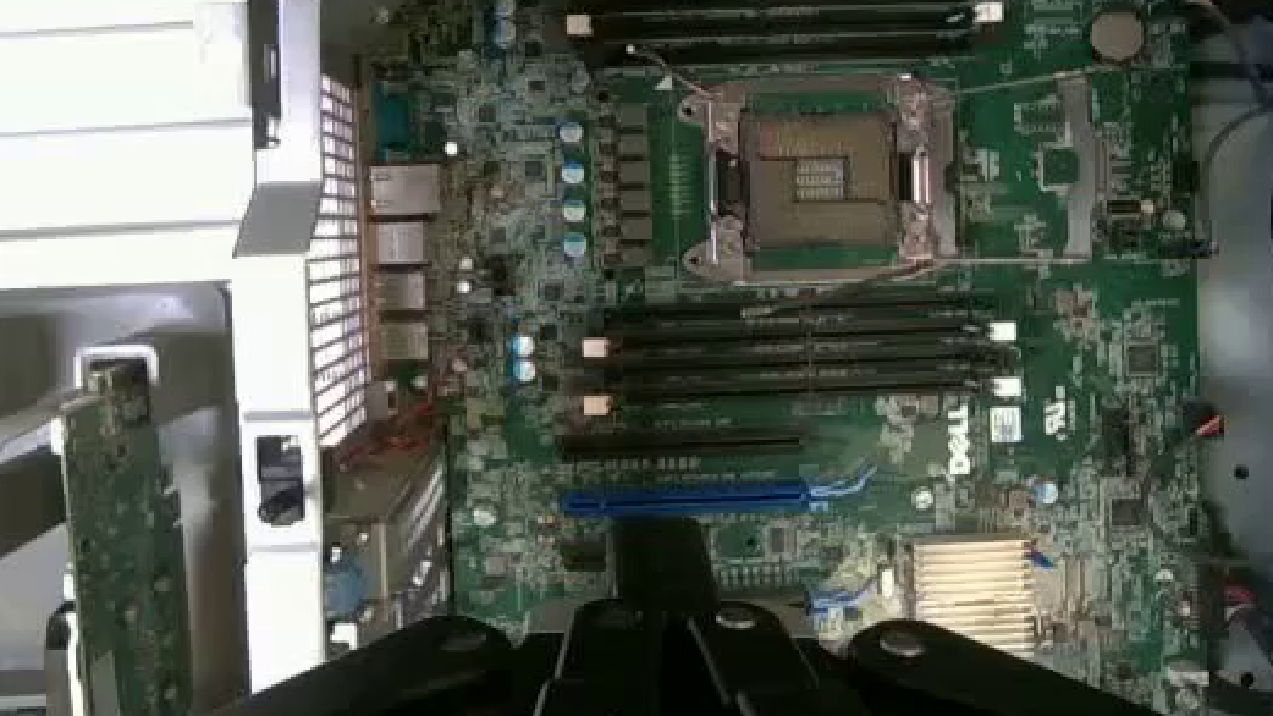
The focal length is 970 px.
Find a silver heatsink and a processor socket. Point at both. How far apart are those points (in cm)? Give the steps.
Silver heatsink: at (983, 595), depth ≈ 35.5 cm
Processor socket: at (824, 179), depth ≈ 35.8 cm
Gap across the image ≈ 16.5 cm
Depth gap = 35.8 − 35.5 = 0.3 cm
Distance = √(gap across the image² + depth gap²) = √(16.5² + 0.3²) = 16.5 cm
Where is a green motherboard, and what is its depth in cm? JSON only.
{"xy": [1073, 463], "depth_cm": 36.0}
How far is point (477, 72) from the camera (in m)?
0.359
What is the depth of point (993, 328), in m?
0.344
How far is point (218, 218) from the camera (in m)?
0.383
